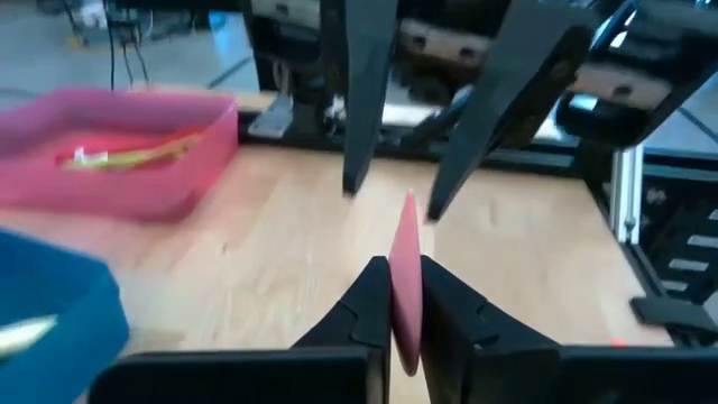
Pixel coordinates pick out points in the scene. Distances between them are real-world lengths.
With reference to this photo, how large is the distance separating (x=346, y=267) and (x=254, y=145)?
0.261m

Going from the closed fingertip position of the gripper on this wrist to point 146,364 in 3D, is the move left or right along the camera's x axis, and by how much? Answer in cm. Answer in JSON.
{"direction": "left", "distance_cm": 3.1}

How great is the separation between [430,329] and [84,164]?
1.657ft

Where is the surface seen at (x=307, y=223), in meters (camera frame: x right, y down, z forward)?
(-0.057, 0.019, 0.382)

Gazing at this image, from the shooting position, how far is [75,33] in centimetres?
394.3

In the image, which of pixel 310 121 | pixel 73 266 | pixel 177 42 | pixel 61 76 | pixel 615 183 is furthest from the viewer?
pixel 177 42

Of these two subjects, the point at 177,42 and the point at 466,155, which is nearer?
the point at 466,155

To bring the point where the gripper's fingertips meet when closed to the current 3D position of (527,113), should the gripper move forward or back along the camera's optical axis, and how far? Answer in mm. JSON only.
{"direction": "forward", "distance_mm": 33}

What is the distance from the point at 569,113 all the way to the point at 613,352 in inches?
5.98

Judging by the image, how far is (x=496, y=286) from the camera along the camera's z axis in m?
0.320

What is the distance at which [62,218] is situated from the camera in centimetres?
38.0

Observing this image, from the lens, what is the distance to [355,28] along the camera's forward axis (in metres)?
0.121

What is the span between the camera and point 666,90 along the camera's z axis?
13.2 cm

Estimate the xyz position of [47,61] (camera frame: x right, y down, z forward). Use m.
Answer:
(-2.941, -1.353, 3.363)

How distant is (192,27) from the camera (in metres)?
4.302

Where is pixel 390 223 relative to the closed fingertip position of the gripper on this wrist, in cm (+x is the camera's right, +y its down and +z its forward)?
(2.0, 0.0, 27.5)

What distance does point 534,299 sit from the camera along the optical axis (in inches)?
12.21

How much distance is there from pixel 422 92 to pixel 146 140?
1.487ft

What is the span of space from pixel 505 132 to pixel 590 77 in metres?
0.036

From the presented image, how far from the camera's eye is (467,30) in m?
0.142

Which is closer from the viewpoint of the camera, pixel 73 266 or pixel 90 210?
pixel 73 266

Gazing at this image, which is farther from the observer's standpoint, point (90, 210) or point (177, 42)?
point (177, 42)

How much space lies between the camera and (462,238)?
0.368m

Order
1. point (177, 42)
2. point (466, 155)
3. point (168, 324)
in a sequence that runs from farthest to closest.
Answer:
point (177, 42)
point (168, 324)
point (466, 155)

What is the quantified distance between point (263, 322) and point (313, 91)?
1.001ft

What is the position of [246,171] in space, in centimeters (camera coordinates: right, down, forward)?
(-14.6, -4.4, 45.7)

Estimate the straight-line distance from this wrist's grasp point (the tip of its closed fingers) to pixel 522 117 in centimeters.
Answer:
8.4
